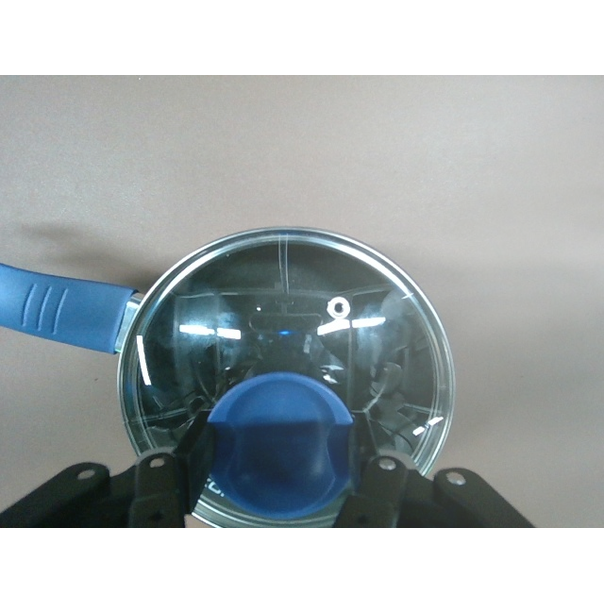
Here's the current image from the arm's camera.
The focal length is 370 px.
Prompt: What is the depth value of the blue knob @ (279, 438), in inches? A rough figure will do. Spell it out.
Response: Six inches.

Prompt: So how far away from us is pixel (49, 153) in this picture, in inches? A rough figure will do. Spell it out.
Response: Ten inches.

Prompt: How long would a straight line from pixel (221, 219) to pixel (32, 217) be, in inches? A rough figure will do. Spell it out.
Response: Five inches.

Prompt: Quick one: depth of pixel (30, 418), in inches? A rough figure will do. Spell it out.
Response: Eleven inches.

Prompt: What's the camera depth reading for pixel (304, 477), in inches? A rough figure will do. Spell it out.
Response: Six inches.

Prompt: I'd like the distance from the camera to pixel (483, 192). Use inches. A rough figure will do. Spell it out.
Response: Ten inches.

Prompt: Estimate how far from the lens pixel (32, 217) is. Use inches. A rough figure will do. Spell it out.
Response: Ten inches.

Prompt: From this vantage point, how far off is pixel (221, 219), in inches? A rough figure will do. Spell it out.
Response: Ten inches.

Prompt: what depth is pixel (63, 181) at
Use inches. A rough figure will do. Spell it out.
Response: Ten inches.

